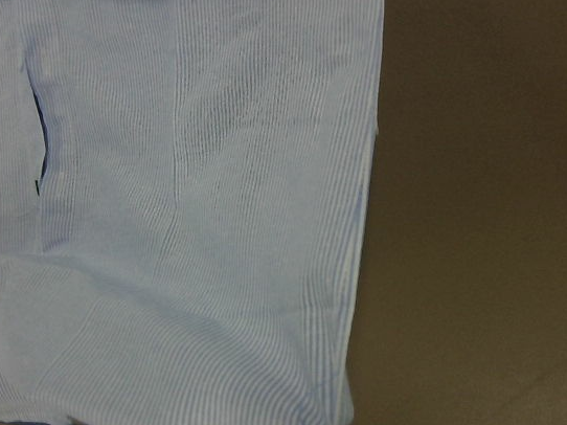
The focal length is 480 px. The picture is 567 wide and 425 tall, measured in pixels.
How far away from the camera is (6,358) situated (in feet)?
0.99

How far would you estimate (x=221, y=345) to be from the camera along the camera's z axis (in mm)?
225

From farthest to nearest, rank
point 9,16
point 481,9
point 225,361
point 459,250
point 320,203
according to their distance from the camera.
1. point 9,16
2. point 459,250
3. point 481,9
4. point 320,203
5. point 225,361

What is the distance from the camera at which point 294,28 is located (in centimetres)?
30.6

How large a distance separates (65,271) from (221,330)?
5.59 inches

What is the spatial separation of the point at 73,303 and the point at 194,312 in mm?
85

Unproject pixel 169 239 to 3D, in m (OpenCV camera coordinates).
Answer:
(-0.074, 0.017, 0.317)

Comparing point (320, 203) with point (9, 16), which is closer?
point (320, 203)

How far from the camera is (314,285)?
0.22 meters

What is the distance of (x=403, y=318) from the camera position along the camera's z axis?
325 mm

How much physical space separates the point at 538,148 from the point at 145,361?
247mm

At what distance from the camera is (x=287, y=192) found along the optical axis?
27.6 centimetres

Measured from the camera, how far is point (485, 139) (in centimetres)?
28.9

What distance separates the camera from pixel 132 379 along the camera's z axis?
0.23m

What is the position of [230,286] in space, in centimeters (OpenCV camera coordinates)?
(-2.9, 4.1, 26.7)

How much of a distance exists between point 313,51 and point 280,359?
191 millimetres

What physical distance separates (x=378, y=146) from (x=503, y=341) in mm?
148

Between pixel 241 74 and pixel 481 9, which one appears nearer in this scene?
pixel 481 9

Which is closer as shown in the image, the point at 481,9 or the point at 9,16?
the point at 481,9

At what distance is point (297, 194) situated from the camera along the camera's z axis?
26.7 cm

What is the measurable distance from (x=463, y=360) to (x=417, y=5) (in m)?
0.23

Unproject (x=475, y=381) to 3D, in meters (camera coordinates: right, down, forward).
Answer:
(0.126, 0.111, 0.319)

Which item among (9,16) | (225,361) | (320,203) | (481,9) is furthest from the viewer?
(9,16)
